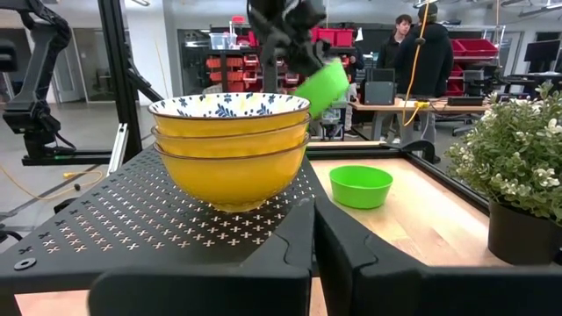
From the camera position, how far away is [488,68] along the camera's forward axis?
4176 mm

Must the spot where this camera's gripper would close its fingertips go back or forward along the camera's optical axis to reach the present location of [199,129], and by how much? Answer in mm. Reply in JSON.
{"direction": "forward", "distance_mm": 62}

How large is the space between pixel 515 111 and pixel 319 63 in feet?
0.95

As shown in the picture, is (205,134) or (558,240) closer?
(205,134)

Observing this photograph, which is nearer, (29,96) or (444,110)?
(29,96)

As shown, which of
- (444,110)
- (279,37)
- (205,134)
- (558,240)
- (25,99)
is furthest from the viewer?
(444,110)

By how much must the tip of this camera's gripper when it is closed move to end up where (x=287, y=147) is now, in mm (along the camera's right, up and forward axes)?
(-6, 28, 84)

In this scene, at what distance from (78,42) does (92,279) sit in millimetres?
5348

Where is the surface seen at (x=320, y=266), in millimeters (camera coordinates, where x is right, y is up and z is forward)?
(13, -33, 89)

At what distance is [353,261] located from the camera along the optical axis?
6.1 centimetres

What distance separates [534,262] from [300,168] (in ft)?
1.07

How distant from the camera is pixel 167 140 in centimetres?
18.5

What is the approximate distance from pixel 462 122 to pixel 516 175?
16.803ft

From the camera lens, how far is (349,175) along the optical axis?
611 mm

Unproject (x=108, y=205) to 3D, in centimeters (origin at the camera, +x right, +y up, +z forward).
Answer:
(-14.6, -3.8, 23.9)

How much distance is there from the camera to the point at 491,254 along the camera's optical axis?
0.40 metres

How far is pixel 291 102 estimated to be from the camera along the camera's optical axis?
251mm

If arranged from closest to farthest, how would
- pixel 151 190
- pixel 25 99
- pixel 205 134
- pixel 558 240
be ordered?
pixel 205 134
pixel 151 190
pixel 558 240
pixel 25 99

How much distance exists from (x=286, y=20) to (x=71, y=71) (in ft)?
16.86

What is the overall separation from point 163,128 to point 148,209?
0.09 m

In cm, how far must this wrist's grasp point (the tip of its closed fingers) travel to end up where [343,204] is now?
45.5

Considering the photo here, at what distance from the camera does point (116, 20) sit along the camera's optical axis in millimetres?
709

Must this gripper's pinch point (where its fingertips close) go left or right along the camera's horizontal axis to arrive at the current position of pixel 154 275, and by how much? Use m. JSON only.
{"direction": "left", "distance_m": 0.026}

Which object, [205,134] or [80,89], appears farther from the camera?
[80,89]

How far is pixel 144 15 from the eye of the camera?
4342mm

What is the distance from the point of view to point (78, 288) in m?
0.16

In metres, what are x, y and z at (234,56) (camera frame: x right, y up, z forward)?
(-0.532, 1.218, 3.327)
